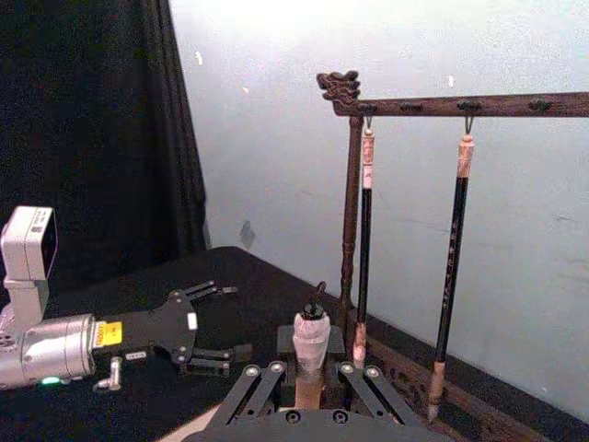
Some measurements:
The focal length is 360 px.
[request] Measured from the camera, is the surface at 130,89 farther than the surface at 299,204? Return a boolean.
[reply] true
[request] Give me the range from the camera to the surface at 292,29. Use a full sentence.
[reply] From the lens, the surface at 292,29 is about 585 mm away.
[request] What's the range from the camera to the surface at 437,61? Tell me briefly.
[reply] The surface at 437,61 sits 420 mm from the camera.
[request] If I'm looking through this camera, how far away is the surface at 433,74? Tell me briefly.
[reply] The surface at 433,74 sits 429 mm from the camera.
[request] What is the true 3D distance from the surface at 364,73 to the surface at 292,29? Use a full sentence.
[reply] The distance from the surface at 364,73 to the surface at 292,29 is 168 mm.
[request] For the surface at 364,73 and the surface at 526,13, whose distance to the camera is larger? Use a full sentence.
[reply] Measured from the camera, the farther of the surface at 364,73 and the surface at 526,13 is the surface at 364,73.
